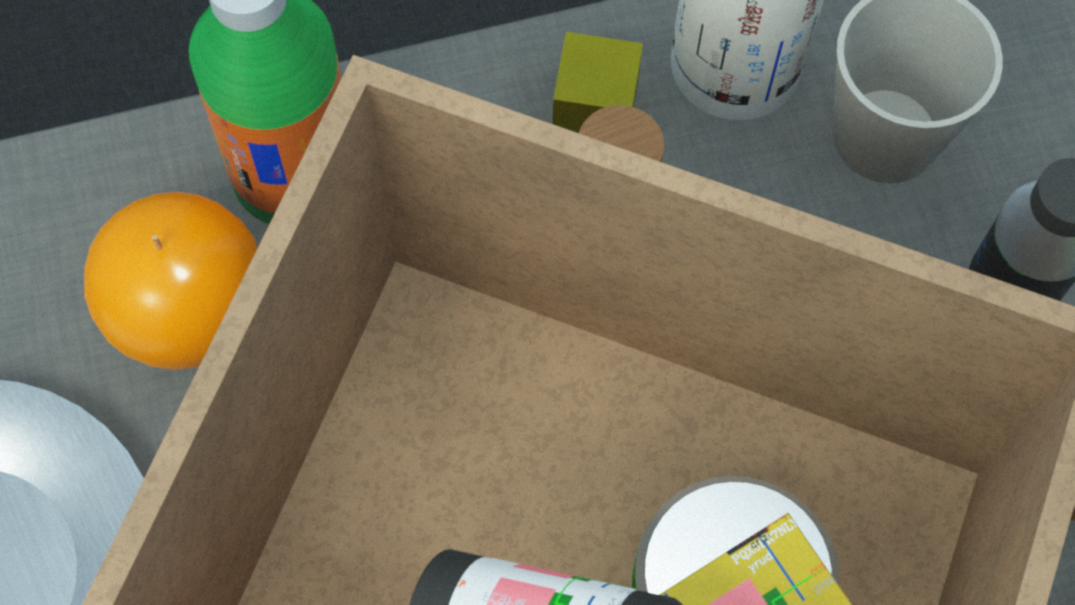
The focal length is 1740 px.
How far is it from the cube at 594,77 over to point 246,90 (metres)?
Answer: 0.179
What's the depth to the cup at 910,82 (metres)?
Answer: 0.837
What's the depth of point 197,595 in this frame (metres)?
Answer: 0.680
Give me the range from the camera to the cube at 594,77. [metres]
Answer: 0.810
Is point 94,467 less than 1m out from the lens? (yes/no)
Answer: yes
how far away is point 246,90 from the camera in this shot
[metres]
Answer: 0.708
